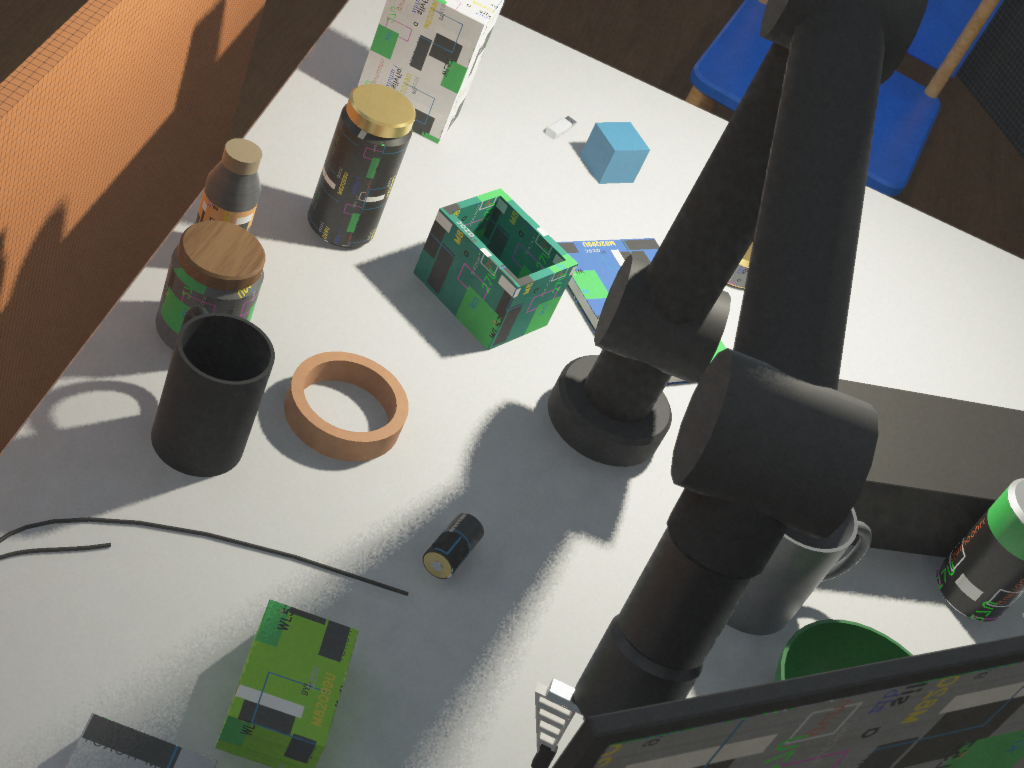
Tell me the distance from the viewpoint to the mug at x=206, y=405.
1.1 metres
Is the jar at x=361, y=165 nearer to the camera than the plug at x=560, y=127, or the other way round?
The jar
Say the depth of pixel x=399, y=14.
1.5 metres
